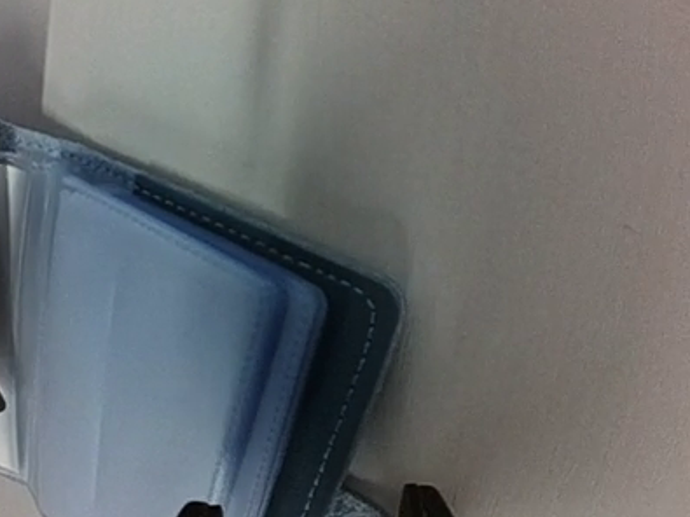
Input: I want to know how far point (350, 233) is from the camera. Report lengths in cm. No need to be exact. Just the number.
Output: 10
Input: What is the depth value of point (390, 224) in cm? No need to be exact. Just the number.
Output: 9
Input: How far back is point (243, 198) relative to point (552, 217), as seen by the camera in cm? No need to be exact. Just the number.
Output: 2
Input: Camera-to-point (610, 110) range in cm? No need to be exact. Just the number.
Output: 8
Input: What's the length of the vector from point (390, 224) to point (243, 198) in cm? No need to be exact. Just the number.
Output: 3
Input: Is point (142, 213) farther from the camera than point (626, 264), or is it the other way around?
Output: point (142, 213)
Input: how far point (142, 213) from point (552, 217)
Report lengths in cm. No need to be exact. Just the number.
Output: 7
